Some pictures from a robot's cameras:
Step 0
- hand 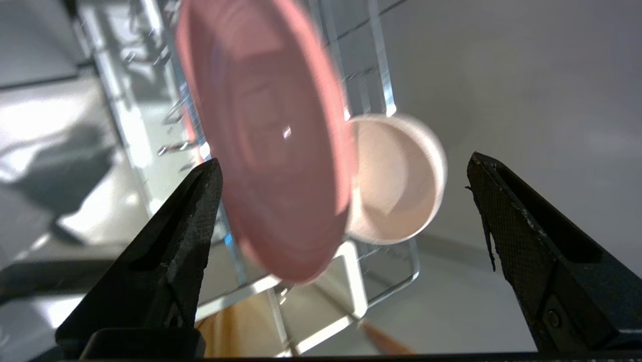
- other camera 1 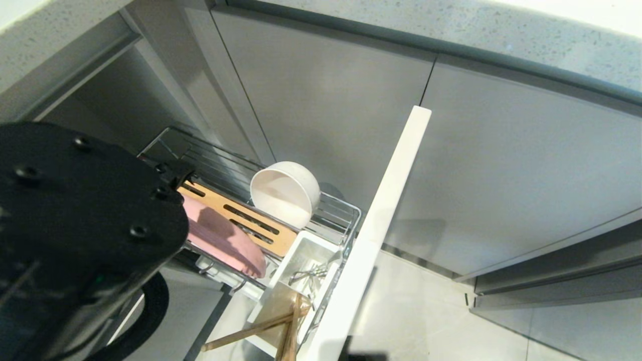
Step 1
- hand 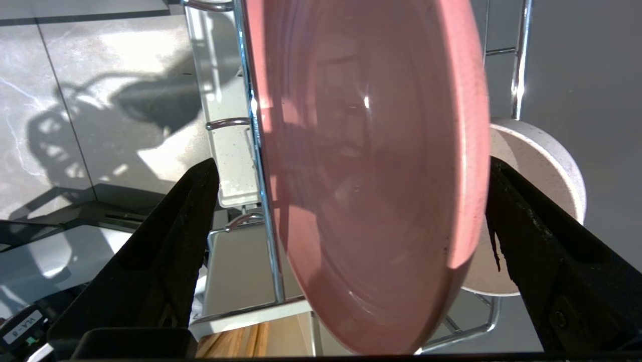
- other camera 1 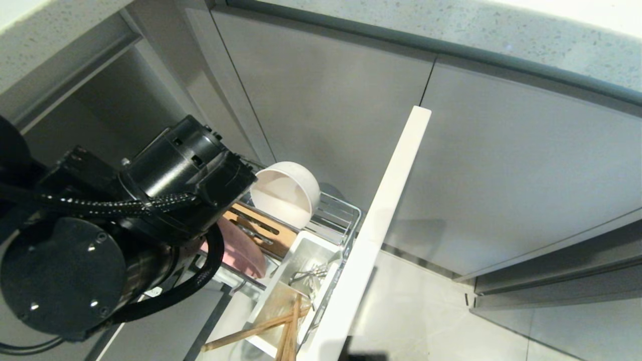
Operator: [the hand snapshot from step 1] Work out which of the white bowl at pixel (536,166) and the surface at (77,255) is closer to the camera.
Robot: The white bowl at pixel (536,166)
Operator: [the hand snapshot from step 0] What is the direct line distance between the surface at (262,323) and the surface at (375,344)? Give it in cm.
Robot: Approx. 9.9 centimetres
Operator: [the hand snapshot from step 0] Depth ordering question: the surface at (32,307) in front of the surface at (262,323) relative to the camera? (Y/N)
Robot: N
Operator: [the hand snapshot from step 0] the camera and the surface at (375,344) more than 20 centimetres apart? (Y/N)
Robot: Y
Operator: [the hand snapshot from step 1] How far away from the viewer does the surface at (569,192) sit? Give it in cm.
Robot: Approx. 16.3 centimetres
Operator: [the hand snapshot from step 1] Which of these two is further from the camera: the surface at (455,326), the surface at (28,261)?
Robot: The surface at (28,261)
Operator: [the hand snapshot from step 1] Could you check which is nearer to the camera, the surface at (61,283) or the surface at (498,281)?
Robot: The surface at (498,281)
